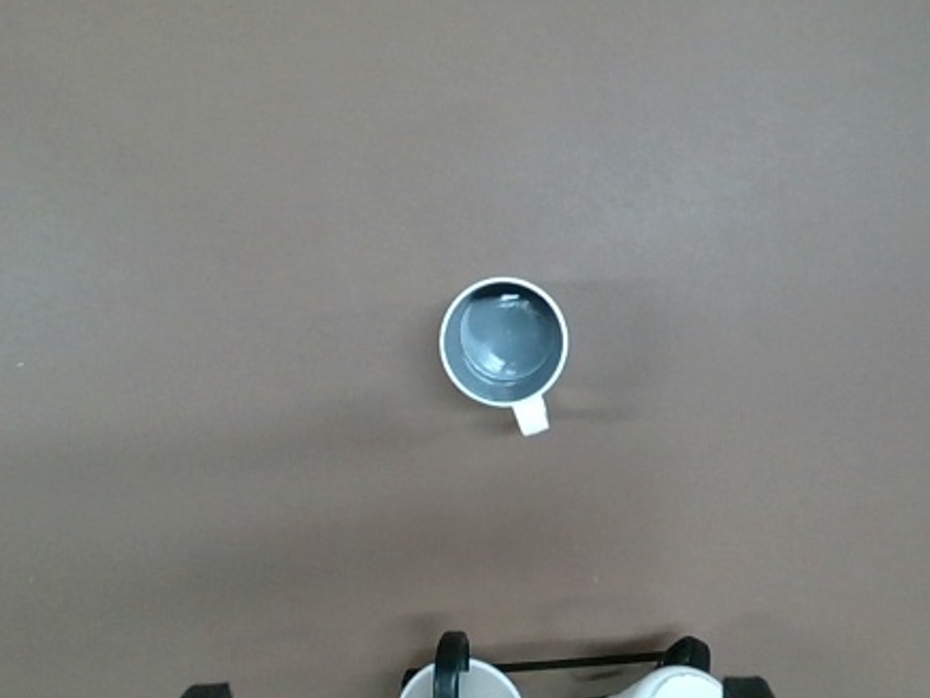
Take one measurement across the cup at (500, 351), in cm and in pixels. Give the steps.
Actual span ≈ 9.1 cm
Edge pixels: (486, 404), (521, 280)
Span in the image = √((521 - 486)² + (404 - 280)²) = 129 px
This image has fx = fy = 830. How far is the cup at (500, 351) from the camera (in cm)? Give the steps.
Distance from the camera = focal length × actual span / span in the image = 830 × 9.1 / 129 = 58.6 cm
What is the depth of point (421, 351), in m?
0.623
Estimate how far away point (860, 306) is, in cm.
61.2
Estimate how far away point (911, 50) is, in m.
0.586
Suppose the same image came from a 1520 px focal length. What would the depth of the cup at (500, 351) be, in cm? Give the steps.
Distance from the camera = focal length × actual span / span in the image = 1520 × 9.1 / 129 = 107.2 cm
